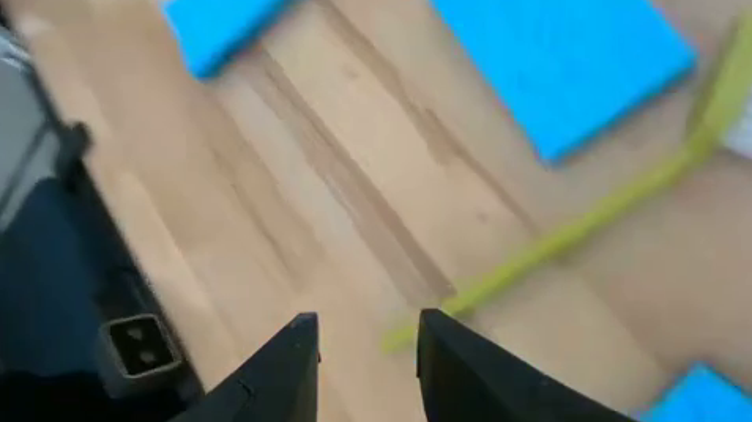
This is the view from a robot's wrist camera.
Question: What horizontal-and-vertical displacement aligns the gripper with the blue sponge seen at [707, 408] (inches)? Tell me briefly.
Answer: The move is 5.1 in right and 2.5 in down.

Question: How much farther forward along the tool axis is the blue sponge seen at [707, 408] than the fingertips (inches)? Tell me briefly.
Answer: I'd say 2.1 in.

Question: Calculate the tool-frame translation, excluding approach, that aligns the gripper with the bright-blue rectangular sponge seen at [576, 51]. [inches] Tell me briefly.
Answer: Move 3.6 in right and 2.2 in up.

Question: From the tips of the fingers, how far forward along the approach axis is the bright-blue rectangular sponge seen at [576, 51] (inches)? Tell me briefly.
Answer: 4.6 in ahead.

